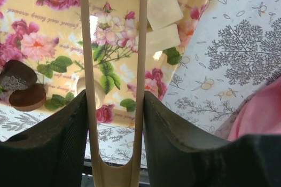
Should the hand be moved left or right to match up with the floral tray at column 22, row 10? left
